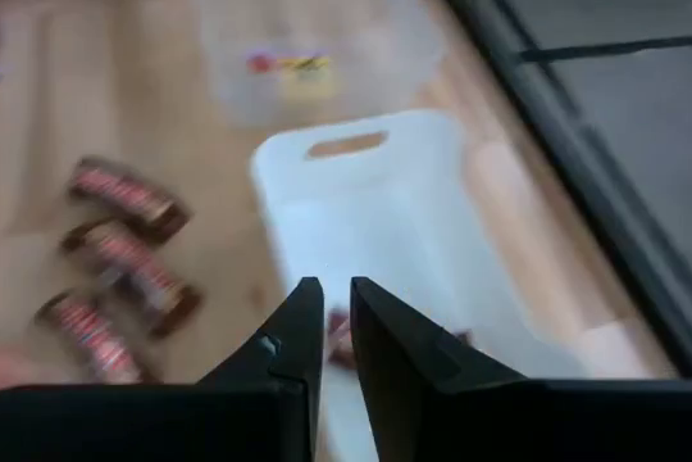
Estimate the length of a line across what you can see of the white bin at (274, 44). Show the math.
True span ≈ 22.7 cm
Edges: (208, 62), (437, 62)
Apparent span = 437 - 208 = 229 px
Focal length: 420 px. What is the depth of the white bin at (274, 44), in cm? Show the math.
Depth = focal length × true span / apparent span = 420 × 22.7 / 229 = 41.6 cm
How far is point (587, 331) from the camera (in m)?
0.303
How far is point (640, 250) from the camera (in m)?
0.322
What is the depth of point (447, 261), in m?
0.304
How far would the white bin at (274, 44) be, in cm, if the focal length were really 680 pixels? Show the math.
Depth = focal length × true span / apparent span = 680 × 22.7 / 229 = 67.4 cm
